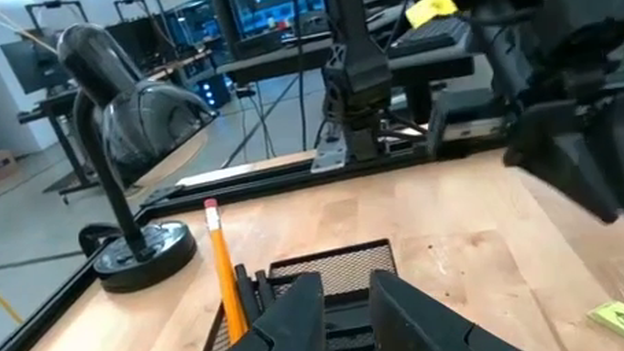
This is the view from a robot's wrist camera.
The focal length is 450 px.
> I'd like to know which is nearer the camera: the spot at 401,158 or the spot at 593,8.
I'd say the spot at 593,8.
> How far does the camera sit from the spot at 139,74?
Roughly 0.452 m.
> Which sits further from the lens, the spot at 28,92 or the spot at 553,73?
The spot at 28,92 sits farther back.
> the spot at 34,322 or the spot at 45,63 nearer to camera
It's the spot at 34,322.
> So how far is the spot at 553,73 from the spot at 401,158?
Estimated: 0.337 m.
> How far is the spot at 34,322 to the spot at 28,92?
They're about 3.796 m apart.
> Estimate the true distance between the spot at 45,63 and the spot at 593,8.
My estimate is 4.201 m.
